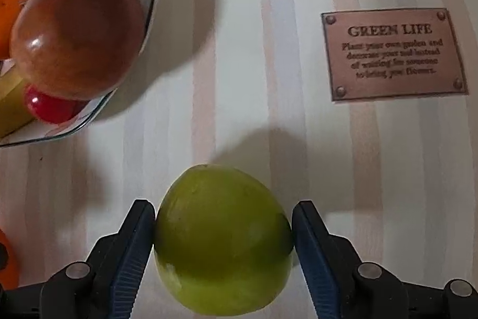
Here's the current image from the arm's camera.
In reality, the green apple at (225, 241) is 51 millimeters wide.
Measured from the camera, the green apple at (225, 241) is 102 millimeters away.
